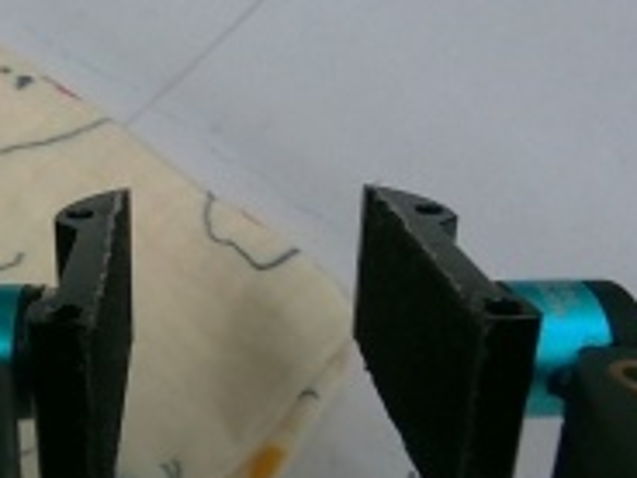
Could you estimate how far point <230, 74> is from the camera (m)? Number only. 0.179
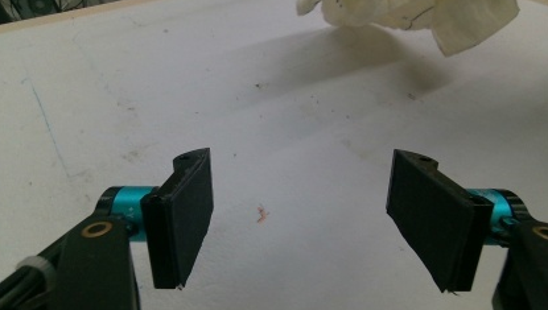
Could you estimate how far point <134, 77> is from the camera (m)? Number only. 0.278
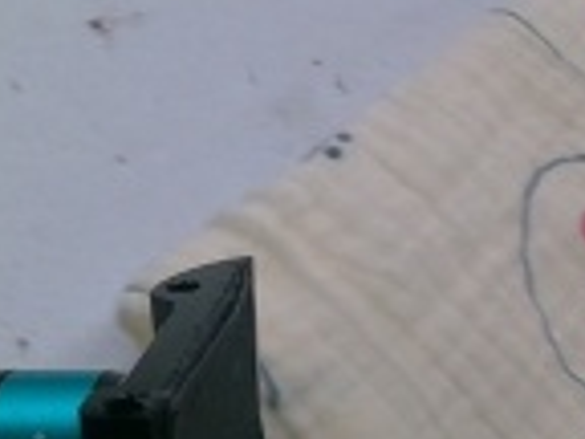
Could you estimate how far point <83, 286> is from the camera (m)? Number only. 0.173
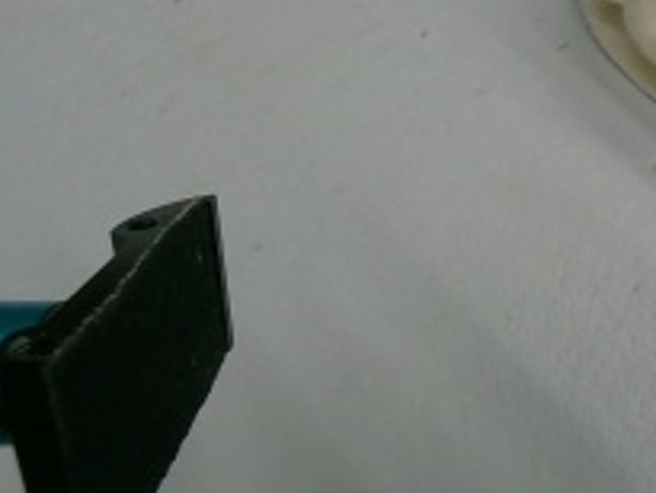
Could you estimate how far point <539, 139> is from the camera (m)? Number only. 0.187
